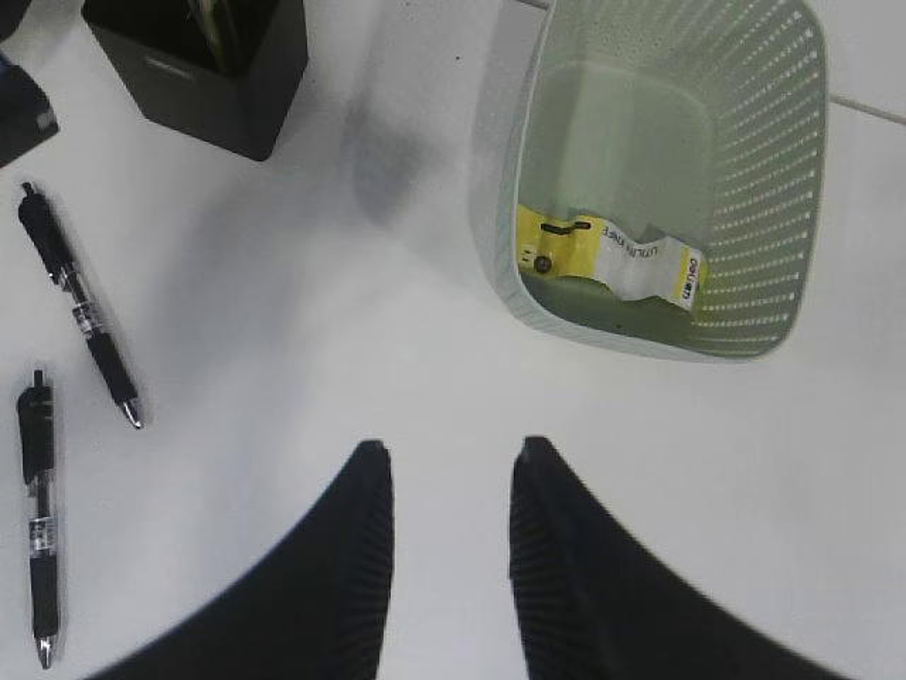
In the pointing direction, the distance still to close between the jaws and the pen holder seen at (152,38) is 26 cm.
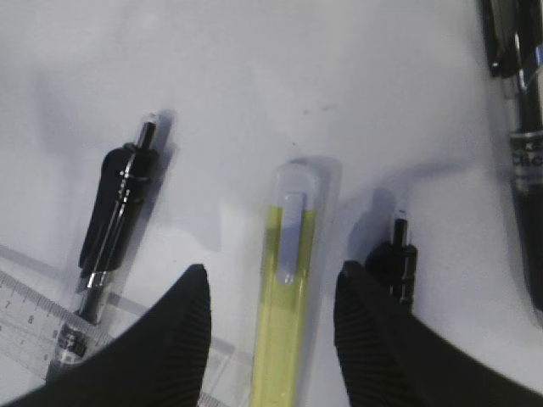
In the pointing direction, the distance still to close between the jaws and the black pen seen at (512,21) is 2 cm.
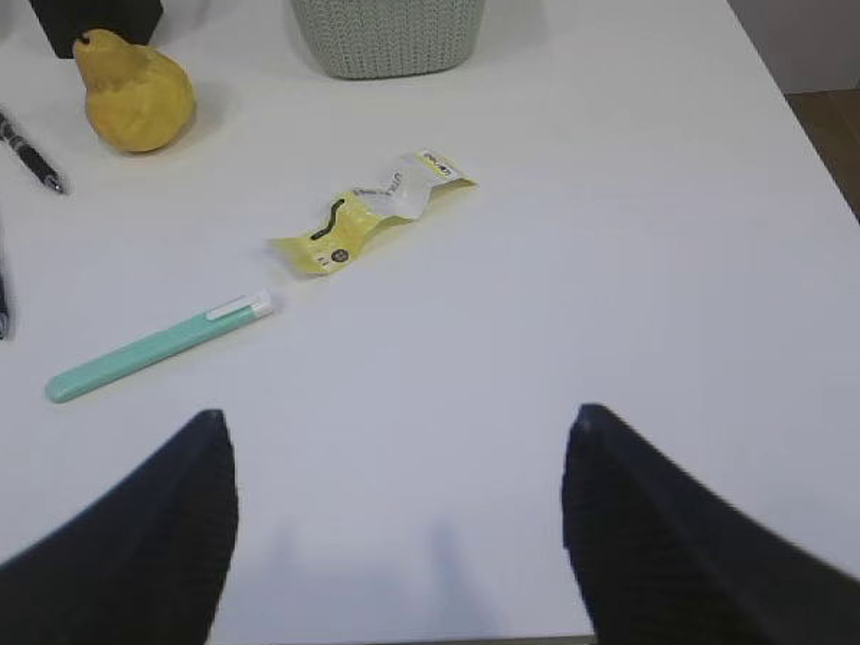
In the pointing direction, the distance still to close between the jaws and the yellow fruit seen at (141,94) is 38 cm.
